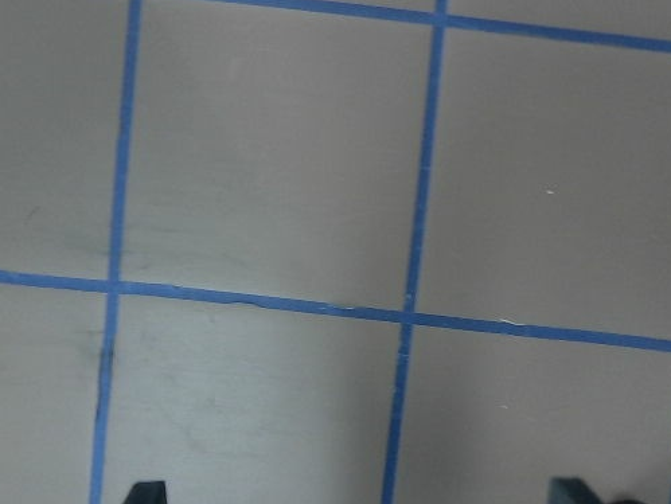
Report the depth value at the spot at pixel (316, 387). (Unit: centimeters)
about 50.7 cm
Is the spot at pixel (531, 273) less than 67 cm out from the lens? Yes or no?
yes
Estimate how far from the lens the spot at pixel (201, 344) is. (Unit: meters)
about 0.501 m
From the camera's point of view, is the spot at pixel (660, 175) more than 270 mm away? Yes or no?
yes
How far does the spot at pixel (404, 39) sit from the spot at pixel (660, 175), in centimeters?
about 23.4 cm
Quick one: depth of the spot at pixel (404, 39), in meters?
about 0.500 m
